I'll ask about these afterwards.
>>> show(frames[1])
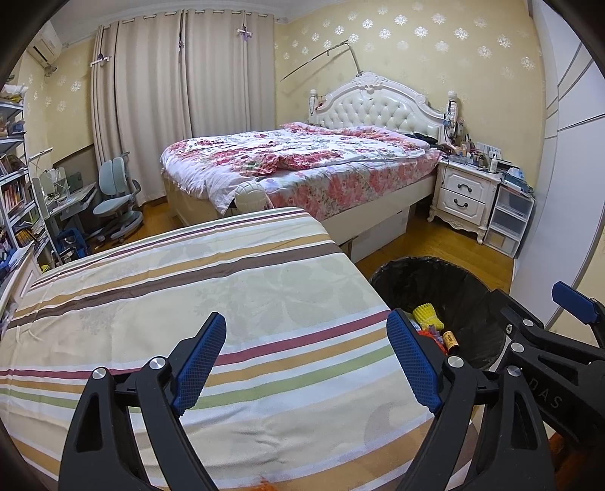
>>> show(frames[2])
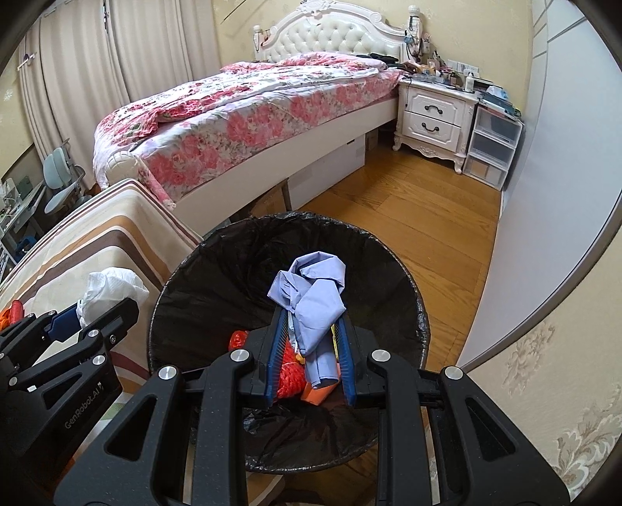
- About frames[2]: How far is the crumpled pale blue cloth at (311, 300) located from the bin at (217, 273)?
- Around 210 mm.
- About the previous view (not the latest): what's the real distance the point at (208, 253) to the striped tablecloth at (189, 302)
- Somewhere around 109 mm.
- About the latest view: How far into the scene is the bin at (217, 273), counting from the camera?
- Approximately 286 mm.
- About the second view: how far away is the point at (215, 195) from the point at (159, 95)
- Best guess: 1632 mm.
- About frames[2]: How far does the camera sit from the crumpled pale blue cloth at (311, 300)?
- It's about 112 mm away.
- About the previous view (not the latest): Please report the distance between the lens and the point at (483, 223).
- Close to 1421 mm.
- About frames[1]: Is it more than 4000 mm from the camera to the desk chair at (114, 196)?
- no
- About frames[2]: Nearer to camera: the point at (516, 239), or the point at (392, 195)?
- Looks like the point at (516, 239).
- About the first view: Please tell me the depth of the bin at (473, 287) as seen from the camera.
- I'd estimate 375 mm.
